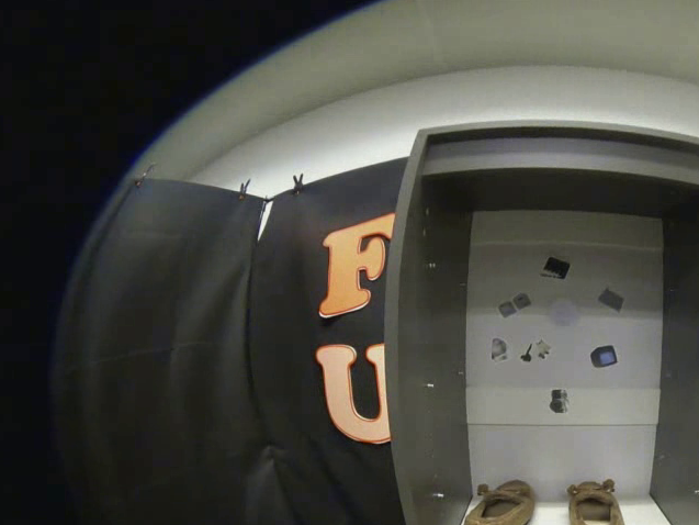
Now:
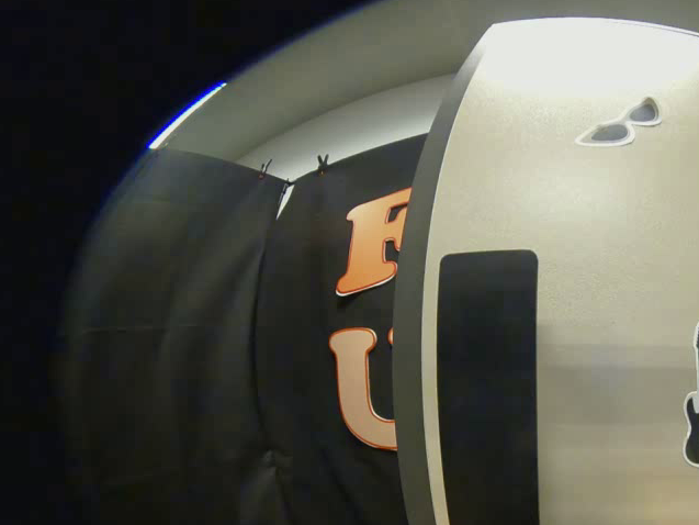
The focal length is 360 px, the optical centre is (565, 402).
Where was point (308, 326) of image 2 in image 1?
[297, 339]
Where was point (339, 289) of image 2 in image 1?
[322, 311]
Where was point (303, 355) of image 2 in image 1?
[293, 364]
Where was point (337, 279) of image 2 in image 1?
[319, 301]
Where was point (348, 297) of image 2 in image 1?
[330, 318]
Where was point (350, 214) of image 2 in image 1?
[326, 241]
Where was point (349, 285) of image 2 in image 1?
[330, 308]
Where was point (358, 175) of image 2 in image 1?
[331, 198]
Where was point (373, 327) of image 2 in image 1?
[353, 345]
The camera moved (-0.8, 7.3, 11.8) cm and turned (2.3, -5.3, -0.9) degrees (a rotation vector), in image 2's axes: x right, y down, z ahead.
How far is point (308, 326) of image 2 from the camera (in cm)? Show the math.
Same point in image 1: (297, 339)
Lens distortion: too large to triangulate
Depth by eye ≈ 71.6 cm
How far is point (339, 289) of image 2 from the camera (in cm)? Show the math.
Same point in image 1: (322, 311)
Lens distortion: too large to triangulate
Depth by eye ≈ 69.6 cm
